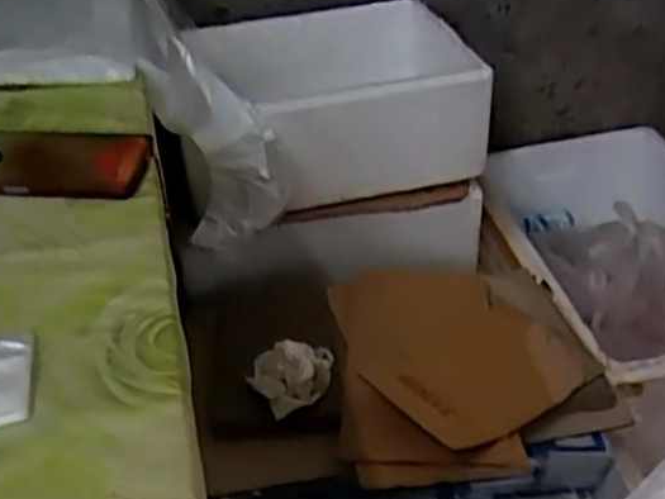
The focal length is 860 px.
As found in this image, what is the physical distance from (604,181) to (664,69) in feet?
0.834

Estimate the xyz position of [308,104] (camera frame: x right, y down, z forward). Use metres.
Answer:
(-0.027, -0.162, 0.950)

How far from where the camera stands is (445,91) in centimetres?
102.5

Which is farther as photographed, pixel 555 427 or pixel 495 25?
pixel 495 25

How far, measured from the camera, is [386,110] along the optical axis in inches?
39.68

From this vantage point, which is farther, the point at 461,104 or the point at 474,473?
the point at 461,104

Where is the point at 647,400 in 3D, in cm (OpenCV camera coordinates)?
(39.1, 18.7, 107.5)

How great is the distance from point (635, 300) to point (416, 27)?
480mm

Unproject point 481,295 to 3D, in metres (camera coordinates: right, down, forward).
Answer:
(0.176, 0.054, 1.015)

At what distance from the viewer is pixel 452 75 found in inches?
40.44

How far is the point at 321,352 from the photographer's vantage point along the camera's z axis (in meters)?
0.883

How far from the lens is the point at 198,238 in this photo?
38.97 inches

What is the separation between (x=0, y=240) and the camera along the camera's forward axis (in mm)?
571

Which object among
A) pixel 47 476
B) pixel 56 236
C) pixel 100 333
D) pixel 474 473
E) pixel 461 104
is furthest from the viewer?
pixel 461 104

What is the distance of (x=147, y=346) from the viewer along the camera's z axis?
49.7 cm

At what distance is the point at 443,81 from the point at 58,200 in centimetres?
55.5

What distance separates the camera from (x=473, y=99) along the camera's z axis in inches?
41.22

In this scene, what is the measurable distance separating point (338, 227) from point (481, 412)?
0.329 m

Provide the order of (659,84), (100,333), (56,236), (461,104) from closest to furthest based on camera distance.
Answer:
1. (100,333)
2. (56,236)
3. (461,104)
4. (659,84)

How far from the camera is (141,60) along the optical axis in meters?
0.767

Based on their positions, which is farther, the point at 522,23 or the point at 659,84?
the point at 659,84

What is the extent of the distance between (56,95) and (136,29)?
0.492ft

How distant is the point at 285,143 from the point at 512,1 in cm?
55.0
